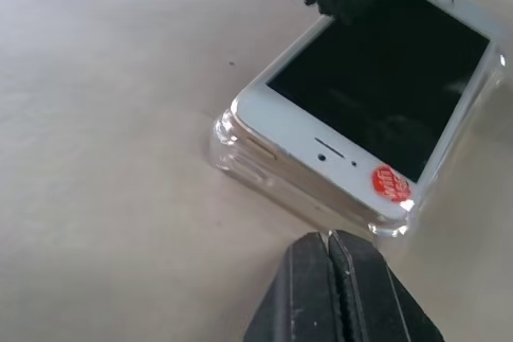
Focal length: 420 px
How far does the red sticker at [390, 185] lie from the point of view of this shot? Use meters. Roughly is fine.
Somewhere near 0.12 m.
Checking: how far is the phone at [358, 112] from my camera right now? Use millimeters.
I'd estimate 126 mm.
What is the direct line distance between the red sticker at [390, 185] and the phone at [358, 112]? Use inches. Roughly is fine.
It's about 1 in.
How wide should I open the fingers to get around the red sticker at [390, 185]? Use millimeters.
Roughly 12 mm.
